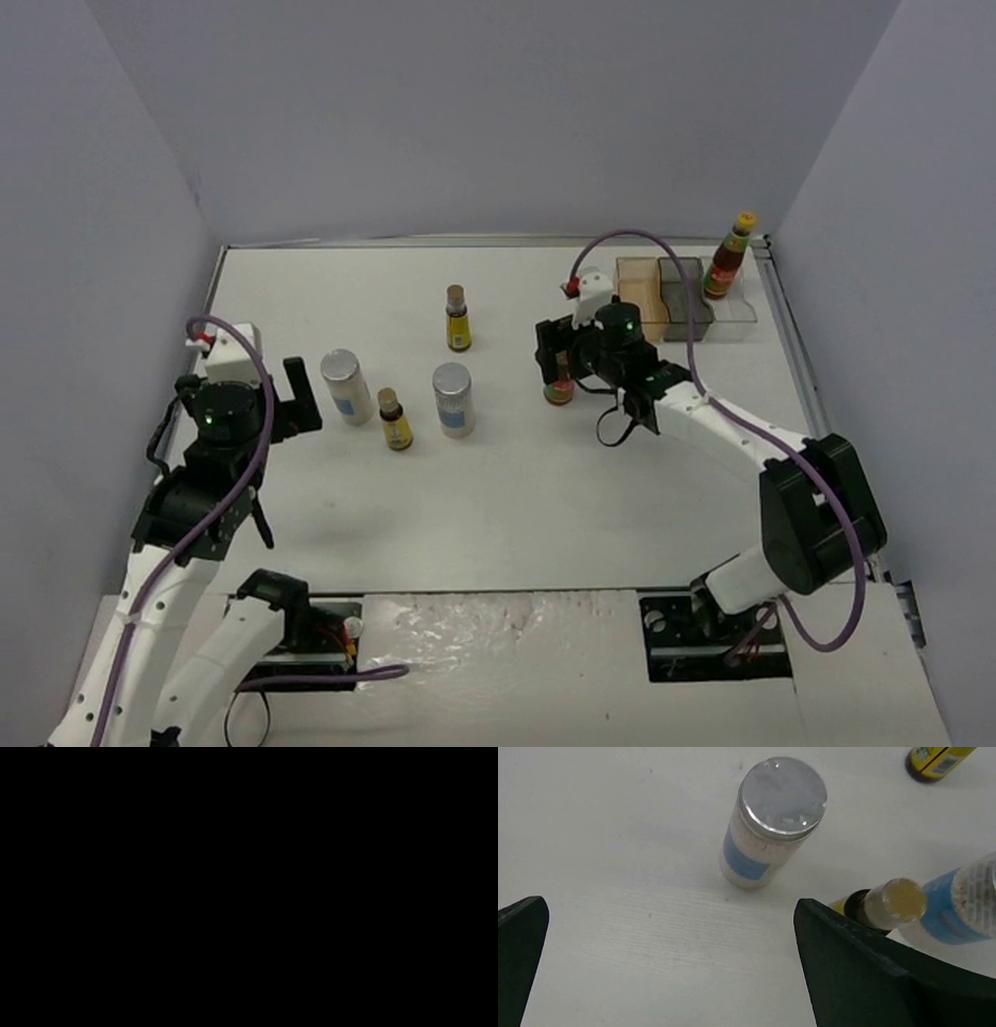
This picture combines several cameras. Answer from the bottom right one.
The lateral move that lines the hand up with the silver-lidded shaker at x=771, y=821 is 2.3 in right.
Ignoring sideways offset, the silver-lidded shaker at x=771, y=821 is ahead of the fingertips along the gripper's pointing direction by 4.1 in.
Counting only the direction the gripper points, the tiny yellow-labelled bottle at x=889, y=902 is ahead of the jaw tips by 2.2 in.
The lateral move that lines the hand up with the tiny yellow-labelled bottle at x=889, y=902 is 4.9 in right.
